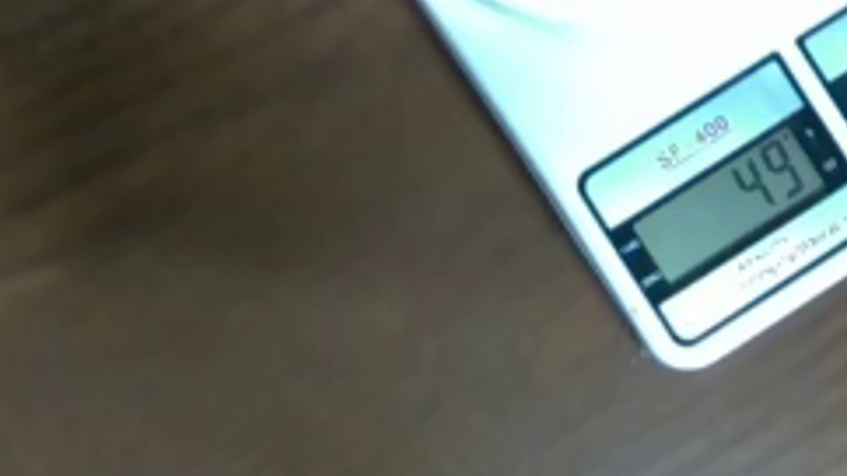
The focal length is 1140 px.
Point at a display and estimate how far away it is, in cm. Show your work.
Location: (764, 180)
Edge pixels: (652, 254), (805, 156)
Apparent span = sqrt((805 - 652)^2 + (254 - 156)^2) = 182 px
Real span ≈ 5.1 cm
Distance = focal length * real span / apparent span = 1140 * 5.1 / 182 = 31.9 cm
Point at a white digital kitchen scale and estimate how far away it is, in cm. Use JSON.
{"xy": [764, 82], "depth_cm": 31.2}
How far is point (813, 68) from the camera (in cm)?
31.3
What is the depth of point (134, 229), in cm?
33.5
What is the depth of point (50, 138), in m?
0.34
